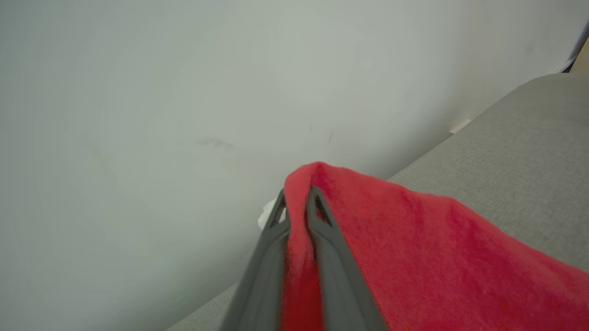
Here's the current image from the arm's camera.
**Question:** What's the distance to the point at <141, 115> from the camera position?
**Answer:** 0.197 metres

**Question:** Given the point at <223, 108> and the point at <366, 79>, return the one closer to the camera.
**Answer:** the point at <223, 108>

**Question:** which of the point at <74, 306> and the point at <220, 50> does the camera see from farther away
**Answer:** the point at <74, 306>

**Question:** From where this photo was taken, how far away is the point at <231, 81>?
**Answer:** 0.213 metres

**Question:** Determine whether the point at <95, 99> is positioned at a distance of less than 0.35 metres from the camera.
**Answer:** yes

